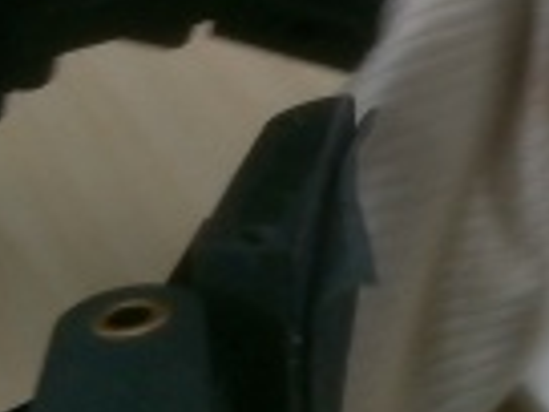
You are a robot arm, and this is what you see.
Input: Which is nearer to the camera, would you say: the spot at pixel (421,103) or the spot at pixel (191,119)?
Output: Going with the spot at pixel (421,103).
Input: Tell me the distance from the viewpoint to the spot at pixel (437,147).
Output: I'd say 4.9 inches.
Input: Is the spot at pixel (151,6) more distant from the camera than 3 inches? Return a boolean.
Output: true
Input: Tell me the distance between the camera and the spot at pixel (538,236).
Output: Roughly 5.5 inches.
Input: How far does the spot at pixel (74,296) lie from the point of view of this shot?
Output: I'd say 8.4 inches.
